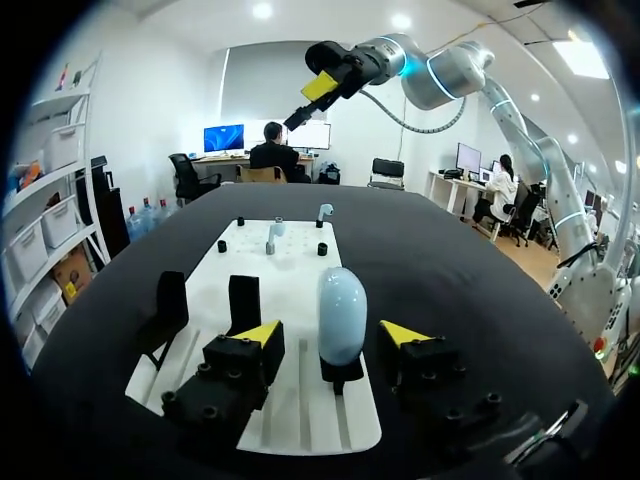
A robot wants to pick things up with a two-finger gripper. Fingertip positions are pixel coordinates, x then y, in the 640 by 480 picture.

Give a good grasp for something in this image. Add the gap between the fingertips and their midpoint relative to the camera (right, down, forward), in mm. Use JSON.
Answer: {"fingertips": [[295, 335], [380, 333]], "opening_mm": 45, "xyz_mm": [5, 47, 101]}

